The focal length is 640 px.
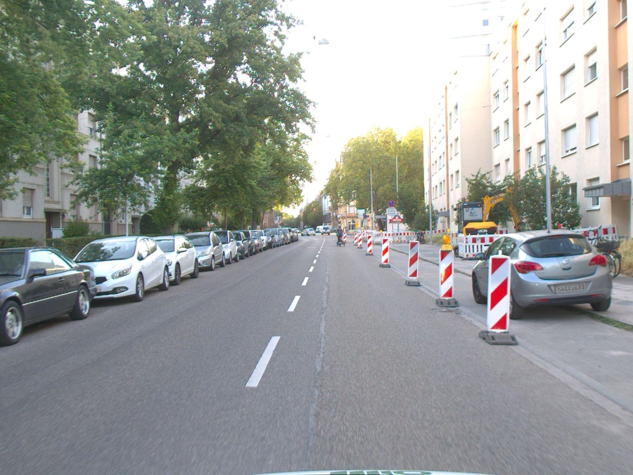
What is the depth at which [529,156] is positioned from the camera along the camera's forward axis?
134 feet

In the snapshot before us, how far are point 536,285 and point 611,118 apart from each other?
18.5m

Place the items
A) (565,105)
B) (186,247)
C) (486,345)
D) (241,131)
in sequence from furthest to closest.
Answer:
1. (241,131)
2. (565,105)
3. (186,247)
4. (486,345)

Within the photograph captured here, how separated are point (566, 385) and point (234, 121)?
3588 centimetres

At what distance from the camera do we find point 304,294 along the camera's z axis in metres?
15.6

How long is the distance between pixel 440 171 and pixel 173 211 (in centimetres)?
3825

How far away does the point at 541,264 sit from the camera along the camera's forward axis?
35.3ft

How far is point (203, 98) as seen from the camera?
37159 mm

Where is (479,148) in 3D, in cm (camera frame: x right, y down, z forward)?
(1363, -711, 5282)

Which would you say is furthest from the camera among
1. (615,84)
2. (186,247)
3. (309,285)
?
(615,84)

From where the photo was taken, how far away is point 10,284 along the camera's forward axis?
967 cm

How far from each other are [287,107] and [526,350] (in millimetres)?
32605

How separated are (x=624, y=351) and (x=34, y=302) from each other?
8.55 meters

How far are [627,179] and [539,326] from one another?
54.7ft

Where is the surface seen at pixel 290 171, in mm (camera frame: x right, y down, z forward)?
(-3117, -7754, 78866)

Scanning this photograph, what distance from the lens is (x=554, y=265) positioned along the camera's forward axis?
1072cm

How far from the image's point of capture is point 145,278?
15.3 meters

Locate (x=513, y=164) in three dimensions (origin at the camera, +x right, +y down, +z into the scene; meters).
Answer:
(13.91, -4.94, 44.45)

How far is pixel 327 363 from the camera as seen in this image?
7516mm

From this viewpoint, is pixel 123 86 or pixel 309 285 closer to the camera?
pixel 309 285

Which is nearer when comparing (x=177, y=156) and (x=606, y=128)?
(x=606, y=128)

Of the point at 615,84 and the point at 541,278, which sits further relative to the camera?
the point at 615,84

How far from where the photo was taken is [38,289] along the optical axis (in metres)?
10.5
